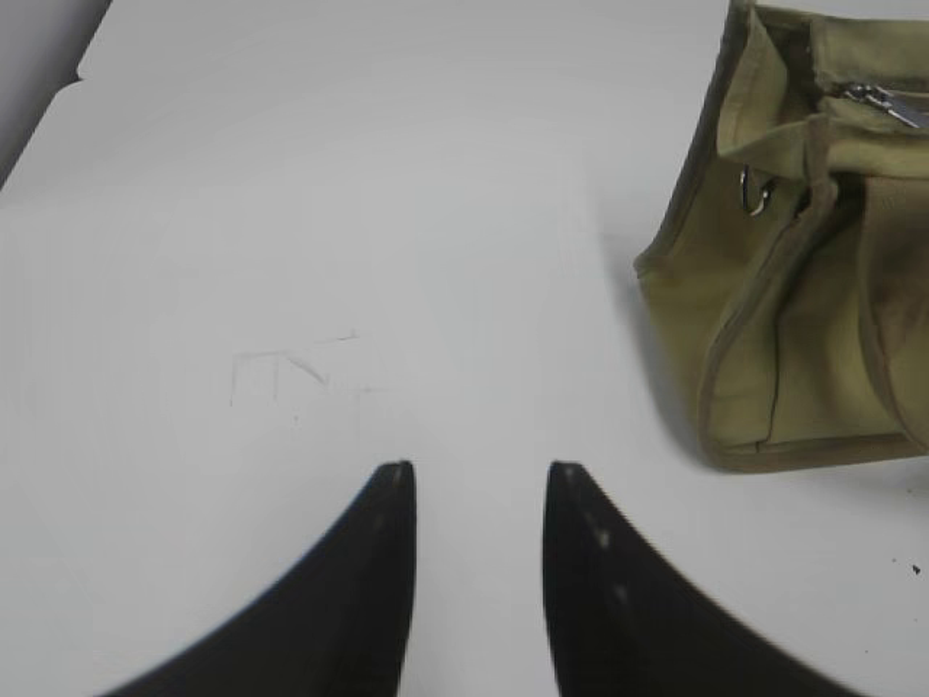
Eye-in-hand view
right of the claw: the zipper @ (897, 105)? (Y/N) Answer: Y
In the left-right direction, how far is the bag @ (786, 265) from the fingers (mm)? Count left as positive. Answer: -136
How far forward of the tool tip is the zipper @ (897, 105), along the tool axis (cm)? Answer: 22
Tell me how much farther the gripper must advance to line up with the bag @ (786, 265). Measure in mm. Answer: 204
